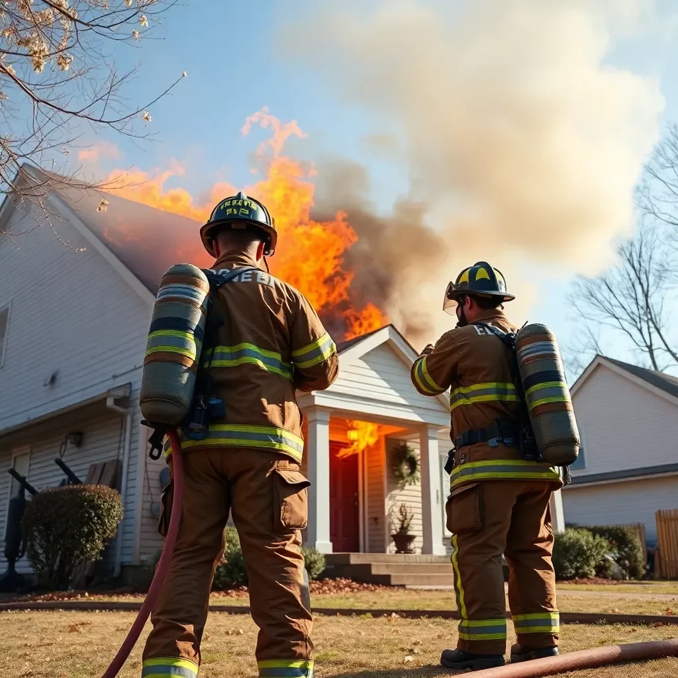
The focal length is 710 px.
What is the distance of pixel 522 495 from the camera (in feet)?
12.3

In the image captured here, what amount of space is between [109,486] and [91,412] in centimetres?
210

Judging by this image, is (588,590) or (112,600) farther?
(588,590)

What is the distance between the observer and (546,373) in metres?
3.73

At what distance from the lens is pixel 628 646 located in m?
3.41

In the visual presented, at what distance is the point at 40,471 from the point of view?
619 inches

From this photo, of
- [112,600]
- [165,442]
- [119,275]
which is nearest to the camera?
[165,442]

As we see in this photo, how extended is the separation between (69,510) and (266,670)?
9200 millimetres

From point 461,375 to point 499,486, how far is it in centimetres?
65

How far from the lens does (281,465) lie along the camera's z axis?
9.53 ft

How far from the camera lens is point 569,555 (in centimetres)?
1431

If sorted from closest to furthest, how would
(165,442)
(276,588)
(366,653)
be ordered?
(276,588) < (165,442) < (366,653)

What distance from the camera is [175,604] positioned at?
2.58 meters

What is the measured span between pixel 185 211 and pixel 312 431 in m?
8.03

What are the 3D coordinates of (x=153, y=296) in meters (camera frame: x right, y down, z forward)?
(-3.39, -0.77, 13.09)

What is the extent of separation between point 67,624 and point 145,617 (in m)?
3.96

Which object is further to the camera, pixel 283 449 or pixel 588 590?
pixel 588 590

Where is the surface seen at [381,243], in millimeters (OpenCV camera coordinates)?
(1304, -2946, 22156)

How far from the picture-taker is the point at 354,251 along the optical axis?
20672mm

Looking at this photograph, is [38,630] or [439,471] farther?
[439,471]

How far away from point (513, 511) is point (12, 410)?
16.3 metres

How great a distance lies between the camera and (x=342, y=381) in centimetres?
1309

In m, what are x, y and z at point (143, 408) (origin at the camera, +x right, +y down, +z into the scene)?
(-0.75, 0.27, 2.73)
